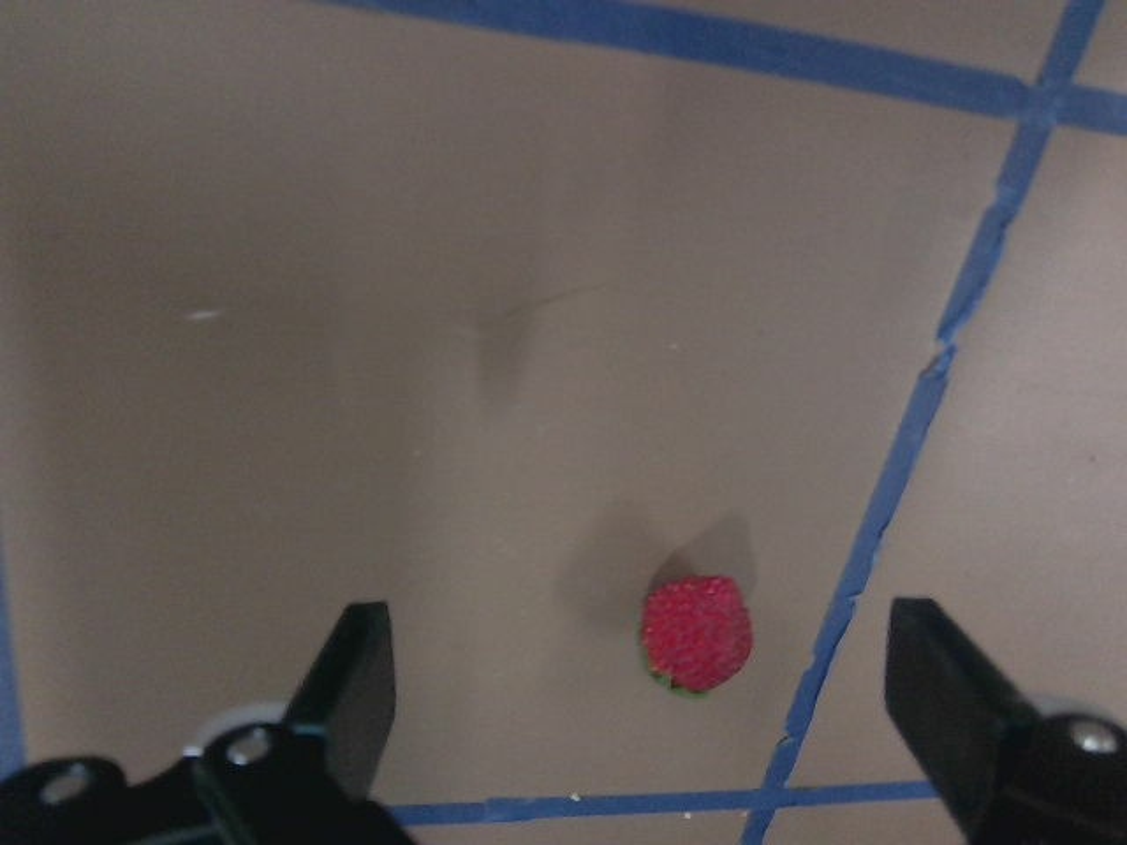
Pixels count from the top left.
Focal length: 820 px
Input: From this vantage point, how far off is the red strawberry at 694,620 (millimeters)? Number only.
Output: 225
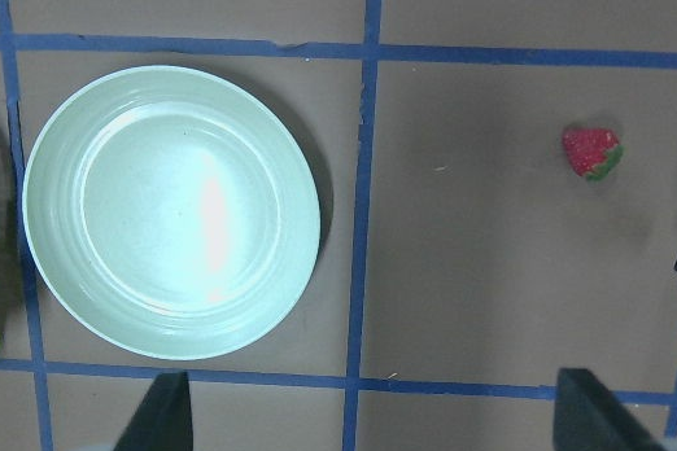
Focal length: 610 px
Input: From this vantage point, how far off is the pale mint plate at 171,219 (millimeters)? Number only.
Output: 414
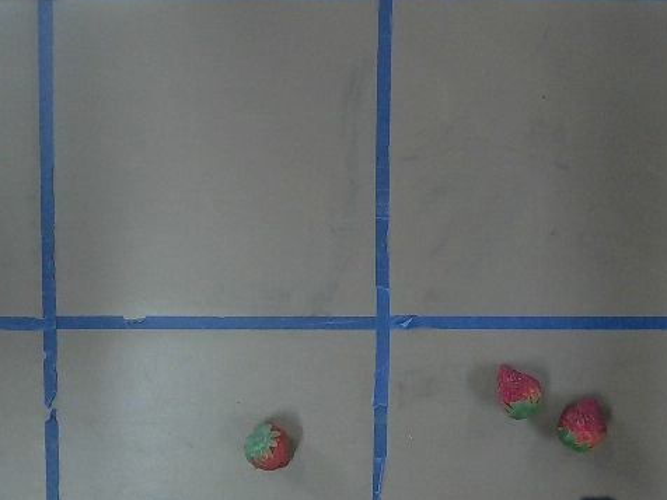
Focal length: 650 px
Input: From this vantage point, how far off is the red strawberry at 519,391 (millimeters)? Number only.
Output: 448
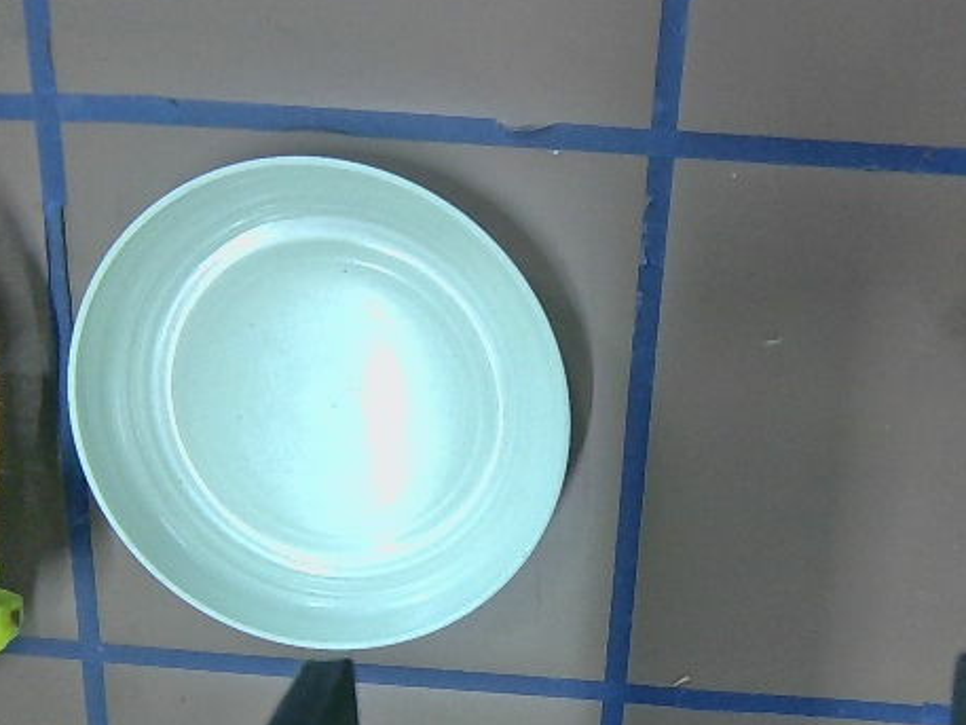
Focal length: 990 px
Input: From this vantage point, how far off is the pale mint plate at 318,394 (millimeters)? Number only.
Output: 400
